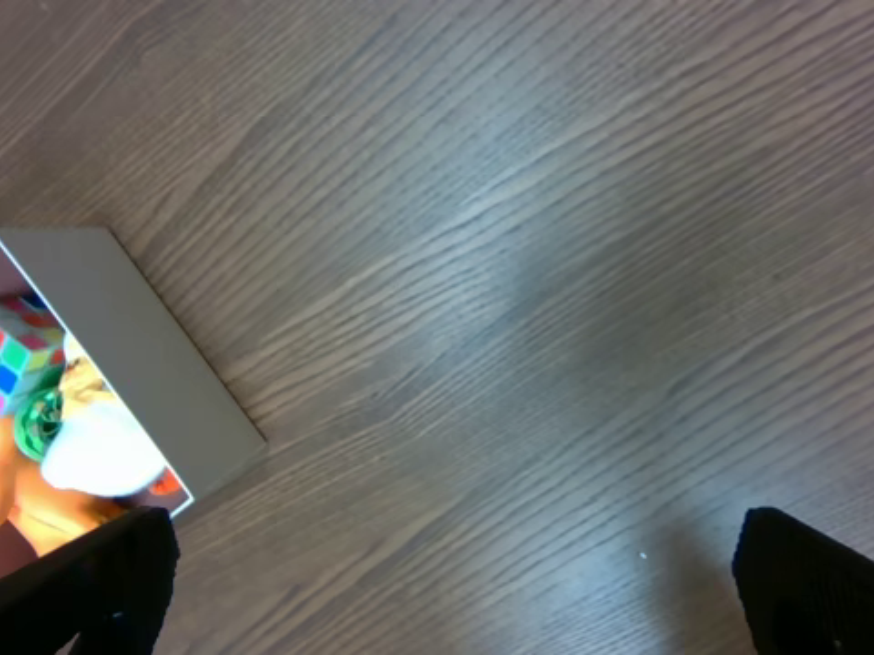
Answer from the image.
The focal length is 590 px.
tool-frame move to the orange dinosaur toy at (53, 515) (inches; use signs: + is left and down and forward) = 10, 8, 9
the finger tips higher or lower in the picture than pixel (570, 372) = lower
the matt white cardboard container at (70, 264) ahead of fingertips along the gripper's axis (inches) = 11
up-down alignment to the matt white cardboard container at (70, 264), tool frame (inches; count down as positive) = 2
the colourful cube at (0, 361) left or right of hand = left
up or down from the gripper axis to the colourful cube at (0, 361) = down
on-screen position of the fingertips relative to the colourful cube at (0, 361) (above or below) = below
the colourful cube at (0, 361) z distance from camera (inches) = 15
